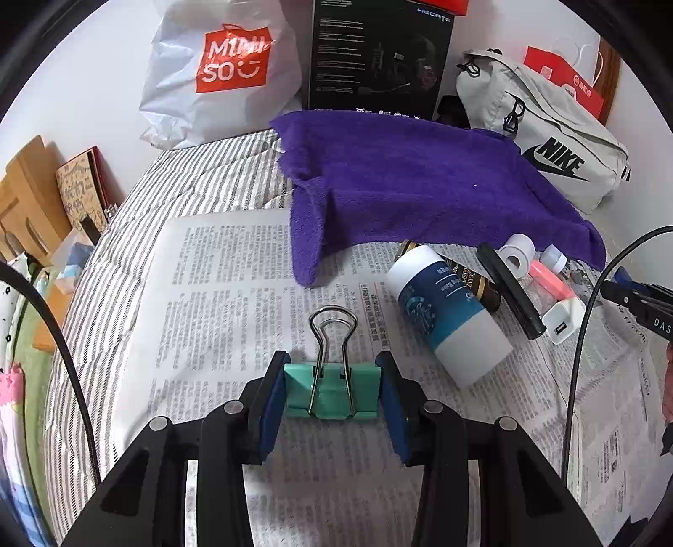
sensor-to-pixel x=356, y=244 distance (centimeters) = 17.7
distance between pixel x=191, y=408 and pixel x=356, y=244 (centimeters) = 14.5
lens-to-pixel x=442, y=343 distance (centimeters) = 11.4
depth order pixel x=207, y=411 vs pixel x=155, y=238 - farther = pixel x=155, y=238
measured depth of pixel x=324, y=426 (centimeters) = 10.8
